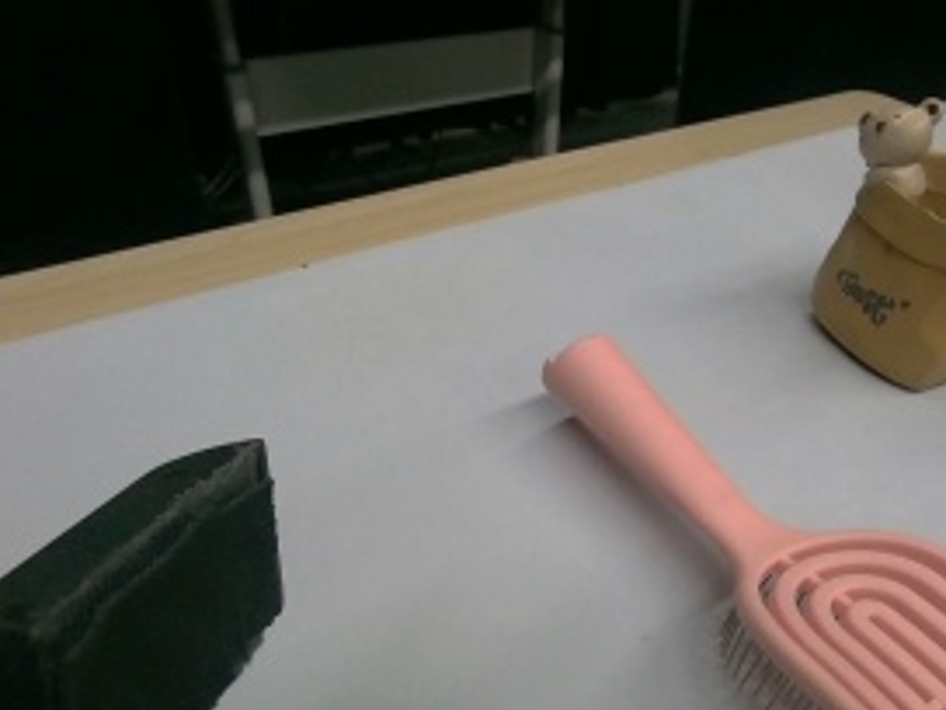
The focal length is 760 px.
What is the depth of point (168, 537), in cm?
6.7
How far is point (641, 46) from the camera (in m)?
2.188
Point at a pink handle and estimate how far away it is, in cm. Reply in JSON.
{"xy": [596, 381], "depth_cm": 26.5}
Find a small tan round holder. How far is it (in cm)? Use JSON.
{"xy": [933, 262], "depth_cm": 29.2}
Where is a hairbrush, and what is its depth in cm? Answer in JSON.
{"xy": [906, 687], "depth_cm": 18.0}
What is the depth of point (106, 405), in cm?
28.4
